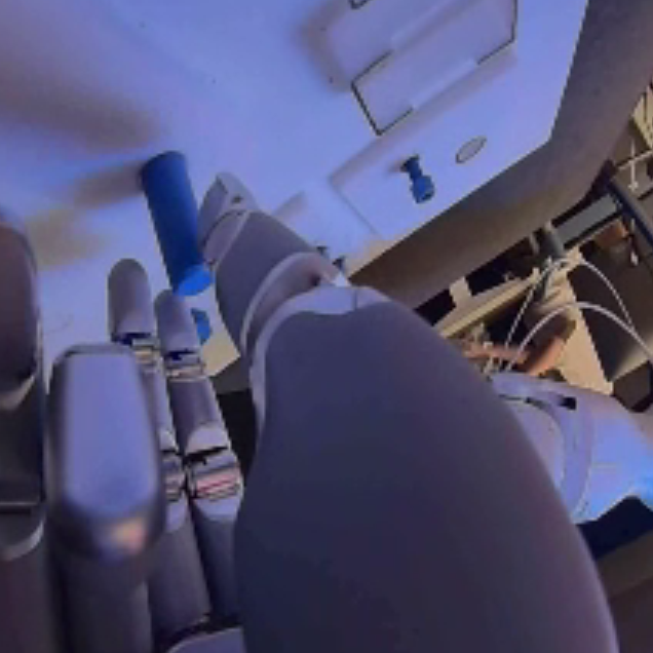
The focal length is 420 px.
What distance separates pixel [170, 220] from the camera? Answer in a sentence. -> I'd say 0.125 metres.
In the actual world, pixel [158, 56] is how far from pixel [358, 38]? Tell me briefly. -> Straight line: 0.064 metres.
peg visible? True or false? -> true
